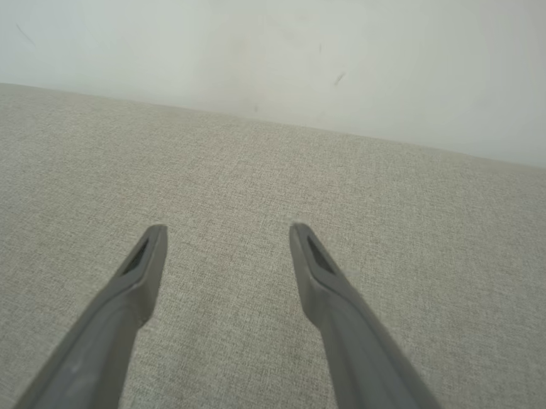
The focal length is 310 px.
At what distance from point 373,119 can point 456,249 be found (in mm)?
287

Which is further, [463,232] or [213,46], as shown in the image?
[213,46]

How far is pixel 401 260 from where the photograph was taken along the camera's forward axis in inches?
8.05

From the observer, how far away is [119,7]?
0.430 meters

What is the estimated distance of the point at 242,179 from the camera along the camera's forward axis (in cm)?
24.7

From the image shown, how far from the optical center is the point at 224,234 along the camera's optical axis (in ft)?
0.676

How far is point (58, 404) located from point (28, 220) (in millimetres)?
205

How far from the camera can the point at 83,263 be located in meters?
0.183

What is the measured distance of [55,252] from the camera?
0.610 ft

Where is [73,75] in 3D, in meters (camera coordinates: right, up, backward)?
(-0.376, 0.244, -0.536)

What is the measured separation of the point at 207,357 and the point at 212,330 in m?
0.014

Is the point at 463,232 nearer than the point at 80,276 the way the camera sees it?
No

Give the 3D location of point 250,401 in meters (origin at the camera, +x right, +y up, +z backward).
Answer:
(-0.010, -0.091, -0.143)

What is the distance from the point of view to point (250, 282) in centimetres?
18.4

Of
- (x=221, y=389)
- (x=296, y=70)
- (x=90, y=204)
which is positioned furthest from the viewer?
(x=296, y=70)

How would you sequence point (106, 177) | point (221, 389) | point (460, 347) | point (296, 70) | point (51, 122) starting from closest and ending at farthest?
point (221, 389), point (460, 347), point (106, 177), point (51, 122), point (296, 70)

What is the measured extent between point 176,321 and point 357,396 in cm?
12.5

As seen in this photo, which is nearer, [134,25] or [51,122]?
[51,122]

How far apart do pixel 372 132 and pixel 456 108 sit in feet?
0.350

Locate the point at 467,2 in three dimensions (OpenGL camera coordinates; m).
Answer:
(0.208, 0.217, -0.341)

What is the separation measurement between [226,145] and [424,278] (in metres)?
0.190

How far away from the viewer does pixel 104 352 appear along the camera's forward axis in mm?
62

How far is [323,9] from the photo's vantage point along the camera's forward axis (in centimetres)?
37.7
